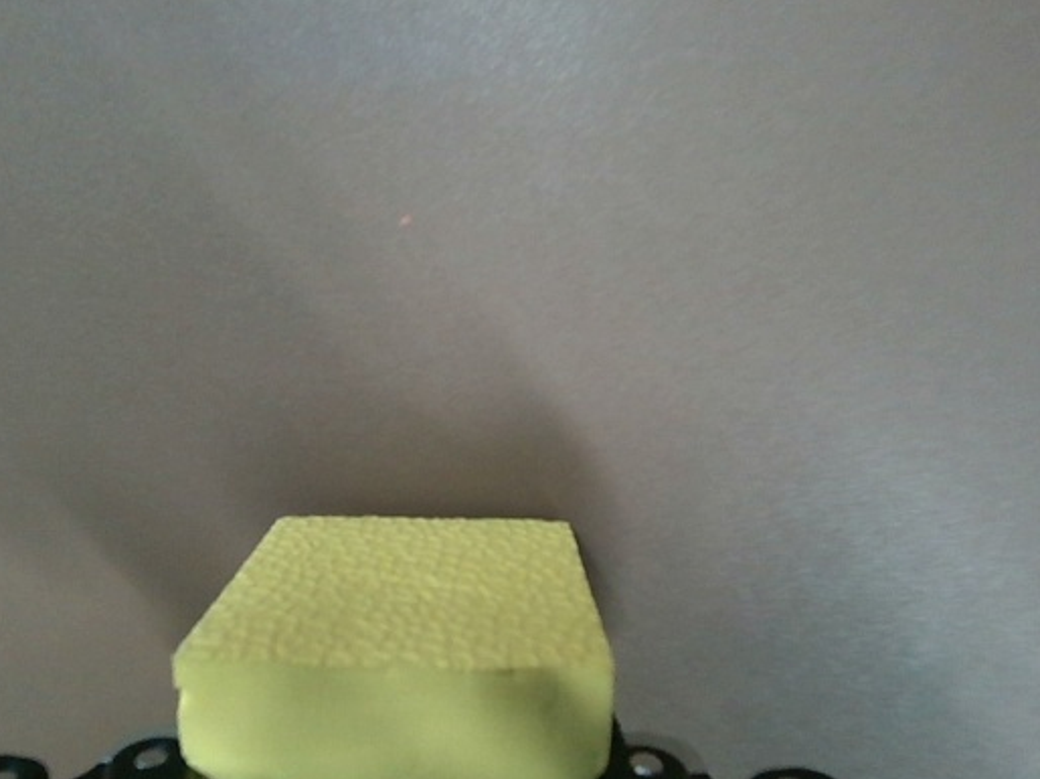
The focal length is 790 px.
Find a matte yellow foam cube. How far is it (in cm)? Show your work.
Location: (395, 682)
Endpoints: (181, 707), (612, 701)
Span in the image = √((612 − 181)² + (707 − 701)²) = 431 px
Physical span ≈ 5.8 cm
Depth = focal length × physical span / span in the image = 790 × 5.8 / 431 = 10.6 cm
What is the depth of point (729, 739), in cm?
17.0
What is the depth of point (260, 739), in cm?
10.5
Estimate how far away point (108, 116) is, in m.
0.158
